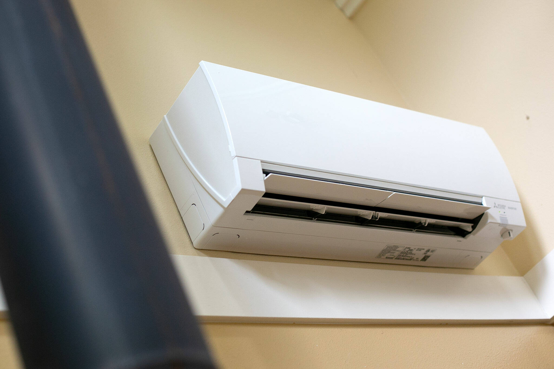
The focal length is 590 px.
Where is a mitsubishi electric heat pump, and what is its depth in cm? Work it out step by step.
Position in the image: (330, 175)
Endpoints: (150, 139), (521, 213)
Span in the image = sqrt((521 - 150)**2 + (213 - 139)**2) = 378 px
True span ~ 74.8 cm
Depth = focal length * true span / span in the image = 590 * 74.8 / 378 = 116.8 cm
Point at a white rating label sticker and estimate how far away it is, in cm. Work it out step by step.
Position in the image: (405, 253)
Endpoints: (379, 253), (434, 252)
Span in the image = sqrt((434 - 379)**2 + (253 - 252)**2) = 55 px
True span ~ 12.2 cm
Depth = focal length * true span / span in the image = 590 * 12.2 / 55 = 130.9 cm
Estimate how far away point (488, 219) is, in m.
1.29
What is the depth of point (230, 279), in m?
1.10
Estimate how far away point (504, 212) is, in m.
1.32
